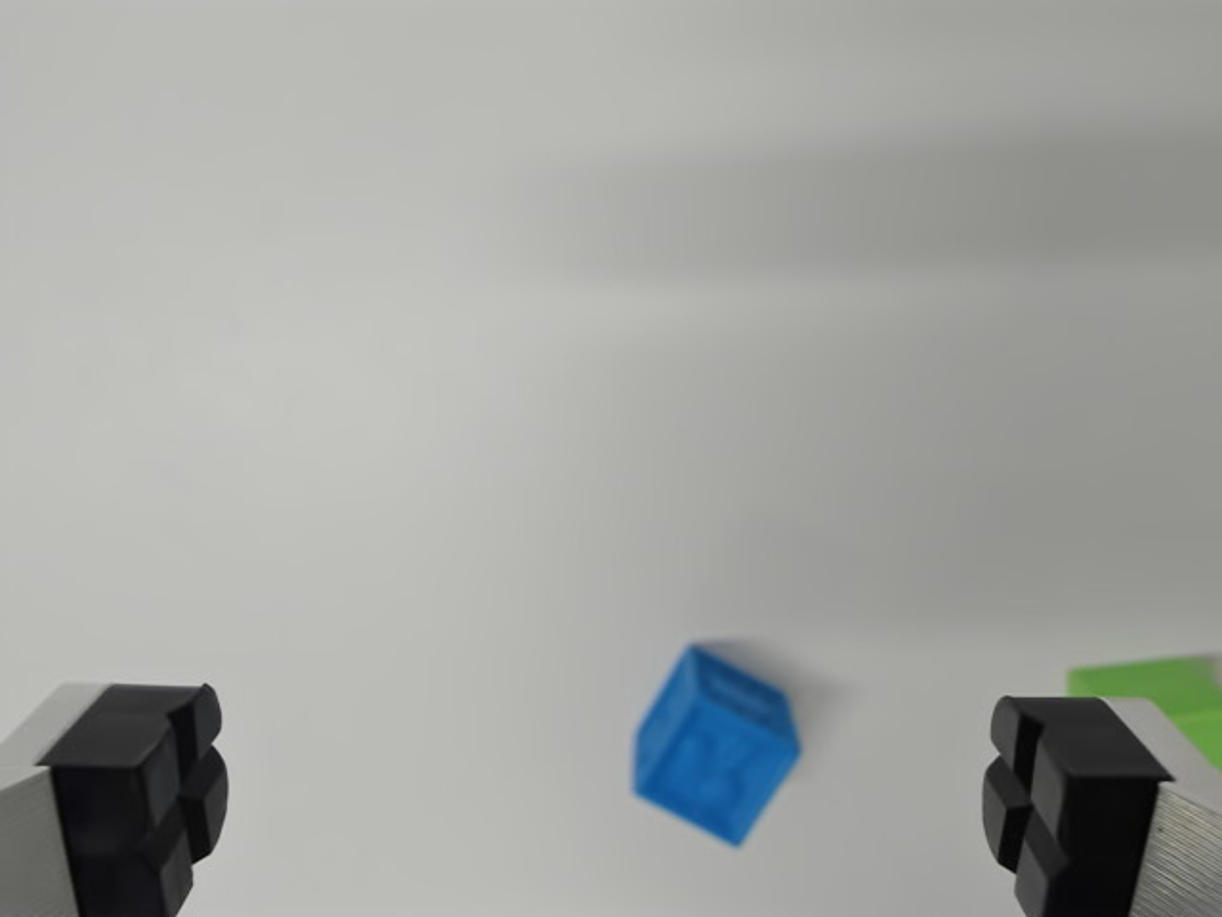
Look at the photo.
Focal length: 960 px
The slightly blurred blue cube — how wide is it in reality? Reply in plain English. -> 69mm, roughly.
